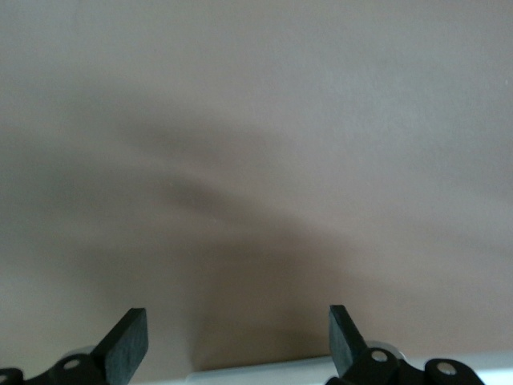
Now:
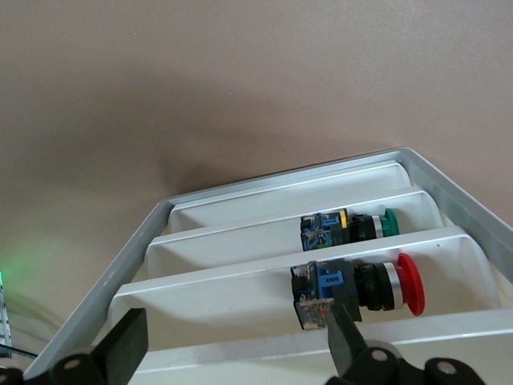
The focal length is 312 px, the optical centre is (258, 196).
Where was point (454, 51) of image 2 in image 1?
[435, 291]
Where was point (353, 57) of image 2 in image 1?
[360, 287]
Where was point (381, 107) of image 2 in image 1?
[380, 322]
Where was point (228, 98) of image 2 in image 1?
[258, 304]
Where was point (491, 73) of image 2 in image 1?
[461, 308]
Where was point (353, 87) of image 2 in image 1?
[358, 307]
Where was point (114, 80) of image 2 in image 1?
[163, 282]
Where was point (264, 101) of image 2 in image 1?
[287, 309]
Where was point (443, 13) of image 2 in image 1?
[427, 268]
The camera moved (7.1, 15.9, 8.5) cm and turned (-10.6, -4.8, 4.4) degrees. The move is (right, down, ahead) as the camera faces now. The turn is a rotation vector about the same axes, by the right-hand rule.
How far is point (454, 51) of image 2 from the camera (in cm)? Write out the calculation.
In image 1: (435, 291)
Lens distortion: small
Corrected for the turn = (435, 291) rotated by (10.6, 4.8, -4.4) degrees = (469, 219)
Disparity in y = 219 − 51 = 168 px
Pixels from centre = 219 − 196 = 23 px
Depth = (focal length × move down − pixels from centre × move ahead) / disparity = (312 × 15.9 − 23 × 8.5) / 168 = (4960.8 − 195.5) / 168 = 4765.3 / 168 = 28.4 cm
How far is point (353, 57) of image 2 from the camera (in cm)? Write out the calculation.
In image 1: (360, 287)
Lens distortion: small
Corrected for the turn = (360, 287) rotated by (10.6, 4.8, -4.4) degrees = (390, 220)
Disparity in y = 220 − 57 = 163 px
Pixels from centre = 220 − 196 = 24 px
Depth = (focal length × move down − pixels from centre × move ahead) / disparity = (312 × 15.9 − 24 × 8.5) / 163 = (4960.8 − 204) / 163 = 4756.8 / 163 = 29.2 cm
